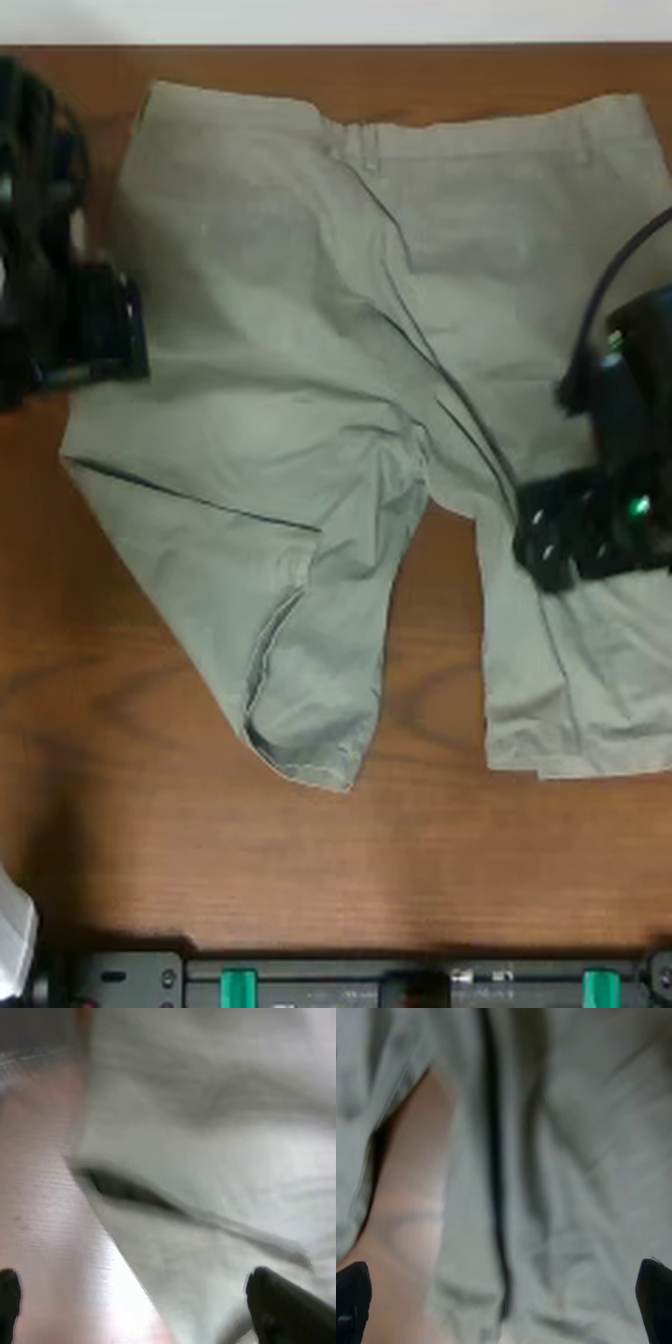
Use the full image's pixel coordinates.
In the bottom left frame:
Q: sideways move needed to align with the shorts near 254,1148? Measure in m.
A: 0.085 metres right
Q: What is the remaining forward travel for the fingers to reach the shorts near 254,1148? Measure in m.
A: approx. 0.130 metres
